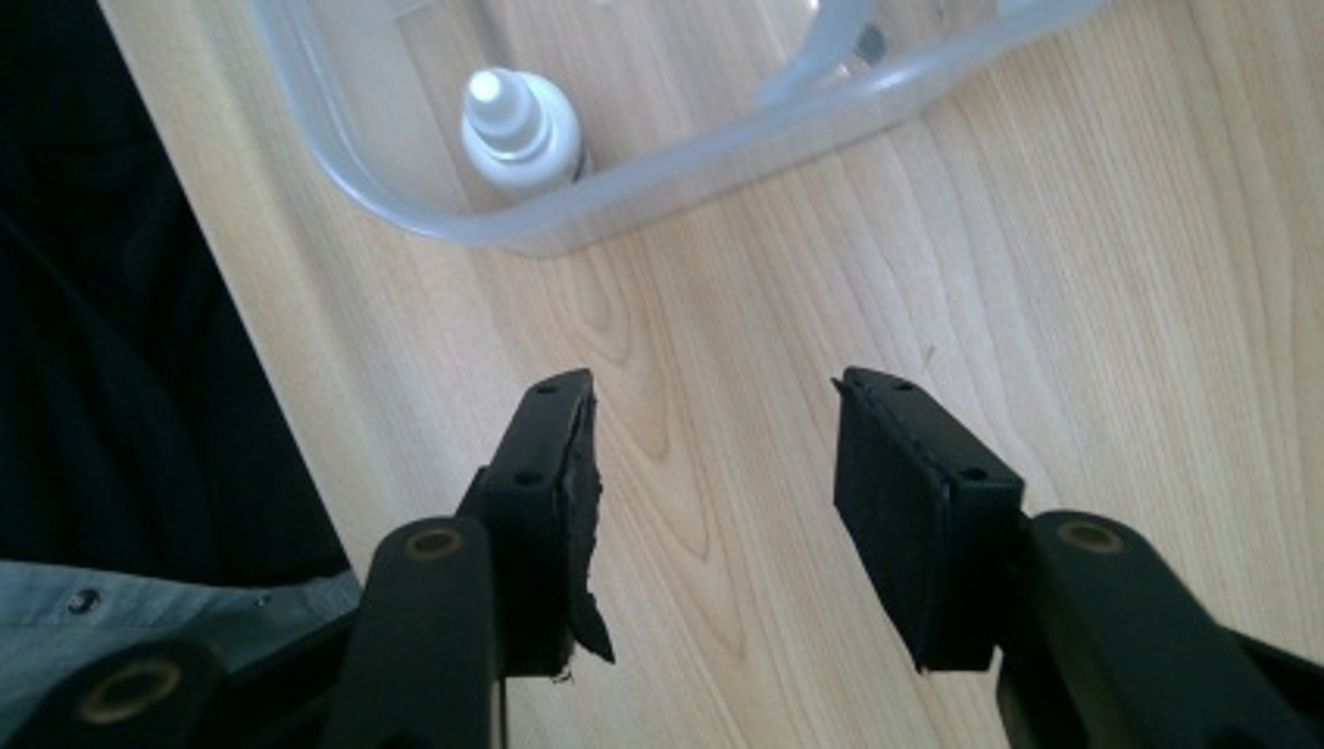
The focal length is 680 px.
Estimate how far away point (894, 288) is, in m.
0.238
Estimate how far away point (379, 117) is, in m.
0.228
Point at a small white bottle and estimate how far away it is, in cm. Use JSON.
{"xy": [523, 135], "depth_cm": 15.9}
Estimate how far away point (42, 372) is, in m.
0.251
